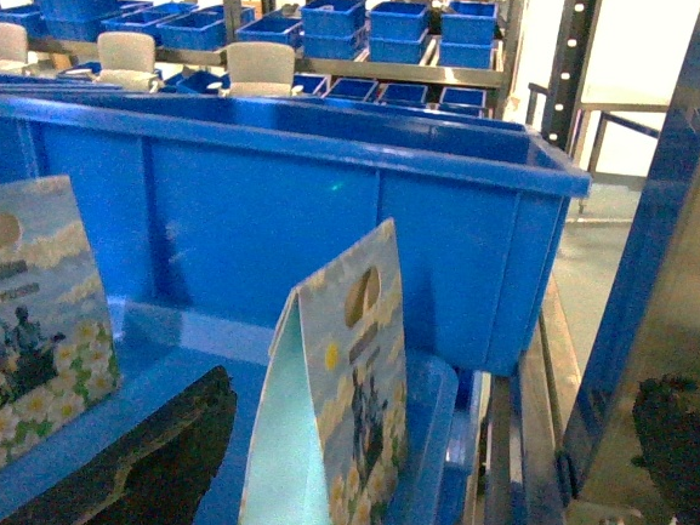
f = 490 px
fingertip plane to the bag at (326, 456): 57 mm.
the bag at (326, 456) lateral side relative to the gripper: Left.
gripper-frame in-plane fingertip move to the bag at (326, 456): 36 mm to the left, 93 mm down.
